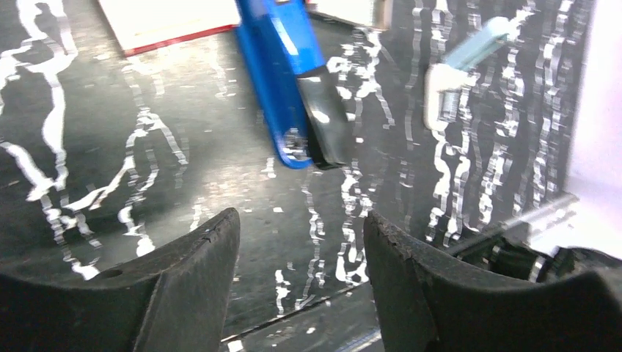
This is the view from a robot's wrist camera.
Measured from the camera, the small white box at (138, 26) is 6.6 in away.
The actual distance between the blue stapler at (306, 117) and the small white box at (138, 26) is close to 4.1 in.
